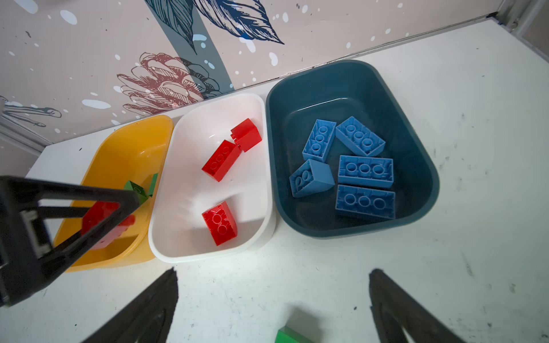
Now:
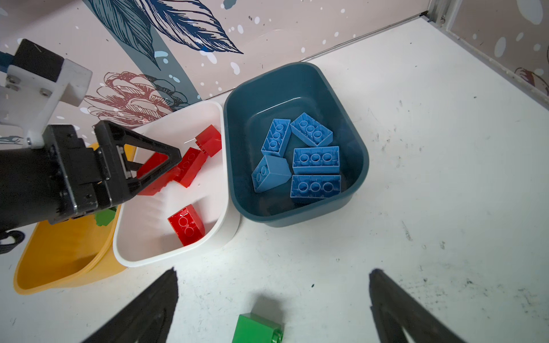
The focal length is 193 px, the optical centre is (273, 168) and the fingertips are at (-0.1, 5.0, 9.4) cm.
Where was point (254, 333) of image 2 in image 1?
out of view
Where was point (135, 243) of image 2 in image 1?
[168, 235]
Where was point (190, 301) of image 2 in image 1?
[220, 302]
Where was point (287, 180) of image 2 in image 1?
[328, 188]
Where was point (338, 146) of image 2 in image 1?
[392, 159]
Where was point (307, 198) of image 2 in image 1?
[355, 212]
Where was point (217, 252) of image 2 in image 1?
[250, 254]
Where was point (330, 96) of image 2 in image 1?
[389, 102]
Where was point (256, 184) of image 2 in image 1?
[294, 188]
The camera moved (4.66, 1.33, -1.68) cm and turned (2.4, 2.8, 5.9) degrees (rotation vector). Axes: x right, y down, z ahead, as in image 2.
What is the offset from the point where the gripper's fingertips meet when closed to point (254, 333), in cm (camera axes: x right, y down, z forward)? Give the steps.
Match in image 1: out of view, so can't triangulate
Depth by eye ≈ 18.7 cm
Right of the camera ≈ -1.9 cm
Down from the camera ≈ 15.0 cm
Offset = (right, down, depth) - fingertips = (-1.9, 15.0, 18.7) - (-0.1, 5.0, 9.4) = (-1.8, 10.0, 9.3) cm
Between the fingers? no
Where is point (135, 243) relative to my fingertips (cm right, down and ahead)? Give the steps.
Match in image 1: (168, 235)
Lens distortion: small
Without the rotation = (168, 235) rotated by (-2.4, -2.8, -5.9) degrees = (162, 258)
Shift in x = 162 - 135 = 27 px
Pixels from centre = 162 - 273 = -111 px
Depth = (focal length * move right - pixels from centre * move ahead) / shift = (193 * 4.66 - (-111) * (-1.68)) / 27 = (899.38 - 186.48) / 27 = 712.9 / 27 = 26.4 cm
Right of the camera ≈ -18.9 cm
Down from the camera ≈ 9.6 cm
Offset = (right, down, depth) - fingertips = (-18.9, 9.6, 26.4) - (-0.1, 5.0, 9.4) = (-18.8, 4.6, 17.0) cm
Between the fingers? no
